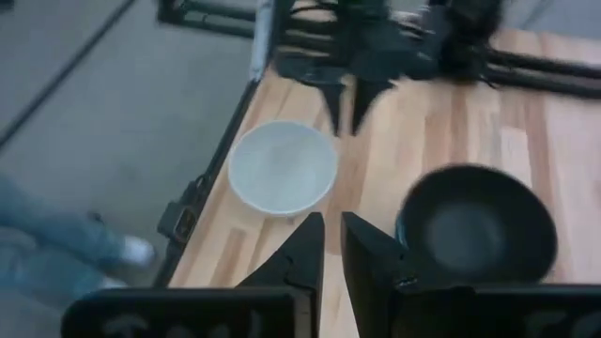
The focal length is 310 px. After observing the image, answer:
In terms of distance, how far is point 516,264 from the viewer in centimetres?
32.5

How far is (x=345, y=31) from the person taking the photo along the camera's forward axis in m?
0.311

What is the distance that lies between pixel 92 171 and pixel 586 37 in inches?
69.17

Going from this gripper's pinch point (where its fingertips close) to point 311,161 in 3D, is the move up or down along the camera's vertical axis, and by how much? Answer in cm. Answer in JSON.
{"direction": "up", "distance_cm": 3.3}

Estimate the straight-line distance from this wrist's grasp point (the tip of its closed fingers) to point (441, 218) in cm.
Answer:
32.3

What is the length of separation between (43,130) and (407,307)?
195.9cm

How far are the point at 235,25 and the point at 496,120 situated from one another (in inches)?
21.71

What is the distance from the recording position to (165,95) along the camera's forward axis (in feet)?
5.314

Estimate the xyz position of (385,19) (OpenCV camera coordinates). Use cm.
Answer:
(8.4, -15.1, 30.5)

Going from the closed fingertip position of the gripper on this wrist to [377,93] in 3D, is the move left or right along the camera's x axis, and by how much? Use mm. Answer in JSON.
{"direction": "right", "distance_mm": 76}

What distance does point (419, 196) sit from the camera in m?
0.363

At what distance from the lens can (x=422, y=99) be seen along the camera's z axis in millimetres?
573

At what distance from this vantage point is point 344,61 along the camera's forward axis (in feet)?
1.051

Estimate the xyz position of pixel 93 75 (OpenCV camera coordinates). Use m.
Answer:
(-1.156, -0.526, 1.684)

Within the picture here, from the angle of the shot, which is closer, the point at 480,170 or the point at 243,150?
the point at 480,170

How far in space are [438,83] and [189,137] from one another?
3.964 ft

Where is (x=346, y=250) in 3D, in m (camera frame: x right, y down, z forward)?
(0.015, 0.026, 0.098)

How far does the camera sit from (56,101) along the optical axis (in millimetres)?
1592

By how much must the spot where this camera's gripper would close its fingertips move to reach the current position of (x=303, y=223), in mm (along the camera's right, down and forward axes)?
(-10, -2, -17)

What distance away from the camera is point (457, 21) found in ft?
1.735

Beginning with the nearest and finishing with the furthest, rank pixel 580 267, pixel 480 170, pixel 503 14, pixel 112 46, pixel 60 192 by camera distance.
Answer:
pixel 480 170
pixel 580 267
pixel 503 14
pixel 60 192
pixel 112 46

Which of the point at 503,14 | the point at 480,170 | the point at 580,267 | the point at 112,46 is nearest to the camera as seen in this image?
the point at 480,170

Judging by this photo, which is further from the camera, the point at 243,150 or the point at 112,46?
the point at 112,46

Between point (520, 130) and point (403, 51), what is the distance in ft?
1.312

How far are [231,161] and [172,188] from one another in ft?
3.435

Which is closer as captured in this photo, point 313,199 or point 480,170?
point 480,170

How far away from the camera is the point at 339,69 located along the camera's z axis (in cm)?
32.2
